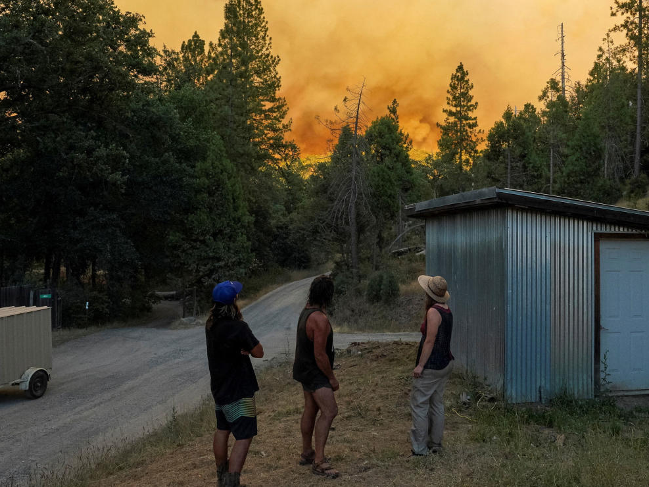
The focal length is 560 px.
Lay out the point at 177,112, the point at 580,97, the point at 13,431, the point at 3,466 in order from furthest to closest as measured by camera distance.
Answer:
the point at 580,97, the point at 177,112, the point at 13,431, the point at 3,466

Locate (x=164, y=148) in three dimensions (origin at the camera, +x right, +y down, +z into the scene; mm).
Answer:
(-8518, -5057, 29795)

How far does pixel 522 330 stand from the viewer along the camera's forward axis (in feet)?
28.2

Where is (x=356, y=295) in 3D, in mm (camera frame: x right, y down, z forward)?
(1797, 2958, 32099)

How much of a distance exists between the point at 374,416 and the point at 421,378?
7.23 feet

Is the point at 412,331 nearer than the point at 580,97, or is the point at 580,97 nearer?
the point at 412,331

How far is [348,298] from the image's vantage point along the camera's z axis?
31915 millimetres

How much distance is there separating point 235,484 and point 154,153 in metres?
26.8

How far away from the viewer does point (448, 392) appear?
8838 mm

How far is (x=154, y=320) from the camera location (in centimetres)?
3224

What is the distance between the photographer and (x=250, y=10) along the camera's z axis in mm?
42555

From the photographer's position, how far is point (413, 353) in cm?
1203

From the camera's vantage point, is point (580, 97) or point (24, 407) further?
point (580, 97)

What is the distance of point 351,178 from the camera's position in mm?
28835

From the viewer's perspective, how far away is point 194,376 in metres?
15.0

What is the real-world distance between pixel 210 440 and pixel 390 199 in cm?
2890

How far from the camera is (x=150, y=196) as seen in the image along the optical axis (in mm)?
28748

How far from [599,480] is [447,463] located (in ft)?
5.13

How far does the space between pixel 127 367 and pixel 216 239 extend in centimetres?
1666

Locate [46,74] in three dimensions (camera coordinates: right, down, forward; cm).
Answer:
(-1128, -686, 2262)

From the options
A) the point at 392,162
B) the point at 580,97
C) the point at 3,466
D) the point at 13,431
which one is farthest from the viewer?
the point at 580,97

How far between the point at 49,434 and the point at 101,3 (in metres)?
21.4
